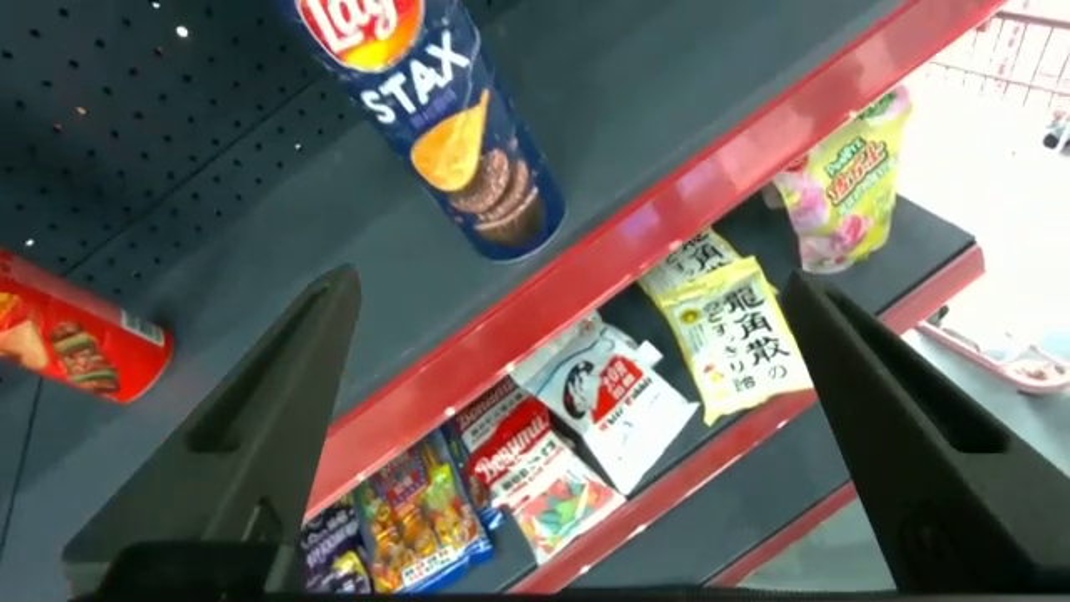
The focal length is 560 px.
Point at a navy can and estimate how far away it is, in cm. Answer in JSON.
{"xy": [403, 52], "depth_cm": 22.3}
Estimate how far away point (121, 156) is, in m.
0.458
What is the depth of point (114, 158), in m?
0.456
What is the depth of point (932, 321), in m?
1.092
